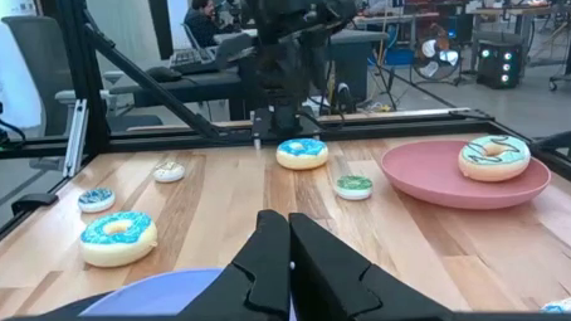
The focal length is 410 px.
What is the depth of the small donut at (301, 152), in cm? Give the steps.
Actual size ≈ 7.7 cm
Opposite edges: (277, 154), (327, 154)
Size in the image = 327 - 277 = 50 px
Depth = focal length × actual size / size in the image = 410 × 7.7 / 50 = 63.1 cm
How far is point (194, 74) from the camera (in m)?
1.180
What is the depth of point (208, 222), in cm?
49.6
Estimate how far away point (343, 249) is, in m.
0.082
